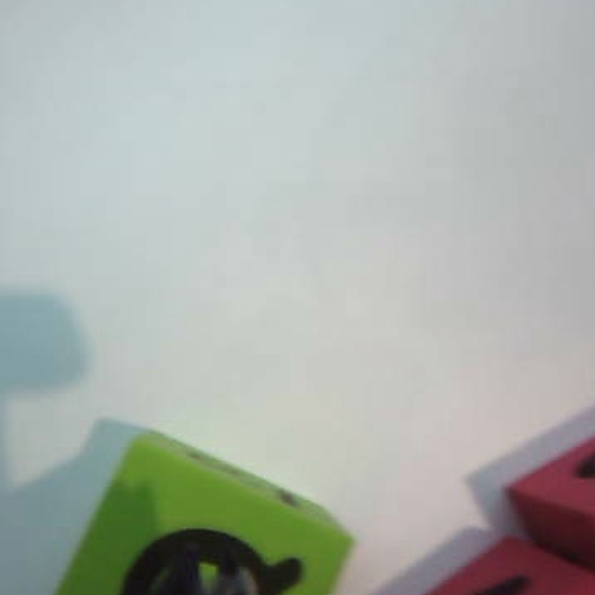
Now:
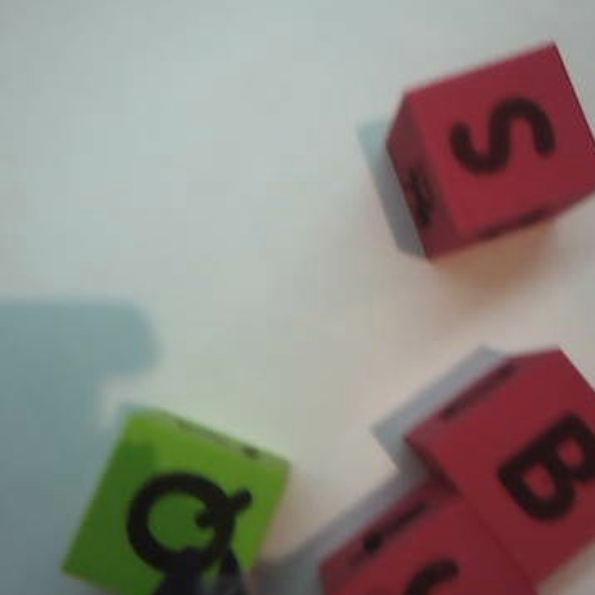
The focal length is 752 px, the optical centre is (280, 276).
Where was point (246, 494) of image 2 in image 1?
[295, 564]
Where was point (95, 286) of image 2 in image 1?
[64, 260]
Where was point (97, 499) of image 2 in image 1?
[71, 568]
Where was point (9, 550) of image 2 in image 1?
out of view
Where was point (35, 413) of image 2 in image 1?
out of view
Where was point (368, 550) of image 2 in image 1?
out of view
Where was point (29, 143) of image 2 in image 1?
out of view
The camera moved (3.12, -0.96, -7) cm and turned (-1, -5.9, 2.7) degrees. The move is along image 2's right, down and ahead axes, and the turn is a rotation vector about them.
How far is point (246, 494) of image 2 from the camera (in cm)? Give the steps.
In image 1: (295, 564)
Lens distortion: small
Corrected for the turn = (295, 564) rotated by (1, 5.9, -2.7) degrees = (386, 549)
Disparity in x = 386 − 246 = 140 px
Pixels from centre = 386 − 280 = 106 px
Depth = (focal length × move right − pixels from centre × move ahead) / disparity = (752 × 3.12 − 106 × (-7)) / 140 = (2346.24 − (-742)) / 140 = 3088.24 / 140 = 22.1 cm
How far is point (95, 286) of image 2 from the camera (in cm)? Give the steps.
In image 1: (64, 260)
Lens distortion: small
Corrected for the turn = (64, 260) rotated by (1, 5.9, -2.7) degrees = (145, 256)
Disparity in x = 145 − 95 = 50 px
Pixels from centre = 145 − 280 = -135 px
Depth = (focal length × move right − pixels from centre × move ahead) / disparity = (752 × 3.12 − (-135) × (-7)) / 50 = (2346.24 − 945) / 50 = 1401.24 / 50 = 28.0 cm
